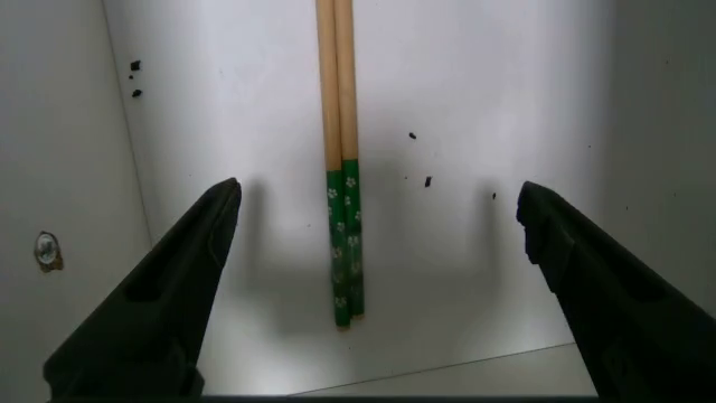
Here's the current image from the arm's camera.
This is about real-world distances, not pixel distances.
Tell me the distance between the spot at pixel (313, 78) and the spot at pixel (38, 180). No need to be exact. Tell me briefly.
Somewhere around 10 centimetres.
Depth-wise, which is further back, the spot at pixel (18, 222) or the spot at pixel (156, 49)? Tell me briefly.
The farther one is the spot at pixel (156, 49).
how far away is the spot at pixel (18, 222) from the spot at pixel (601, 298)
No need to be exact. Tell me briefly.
It comes to 13 centimetres.
